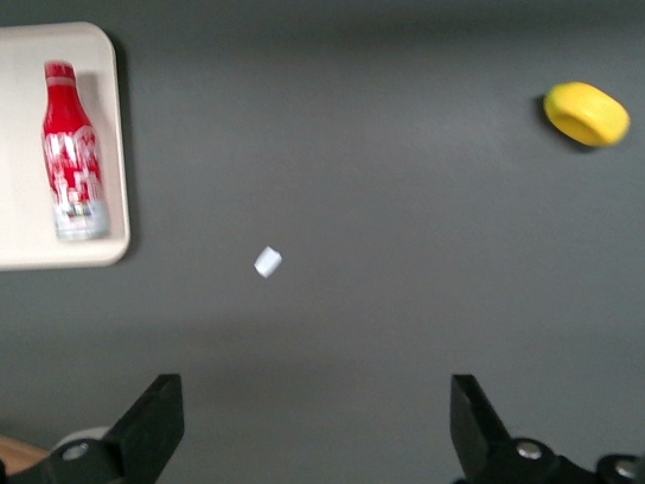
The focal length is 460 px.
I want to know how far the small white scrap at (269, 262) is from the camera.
53.0 cm
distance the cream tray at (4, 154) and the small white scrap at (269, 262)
34.0 cm
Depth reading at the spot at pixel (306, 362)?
53.8 cm
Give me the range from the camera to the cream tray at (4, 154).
54.5 cm
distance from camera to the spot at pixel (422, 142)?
50.6 cm
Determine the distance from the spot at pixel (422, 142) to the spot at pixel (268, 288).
24.2 cm
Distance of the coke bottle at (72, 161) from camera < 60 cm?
yep
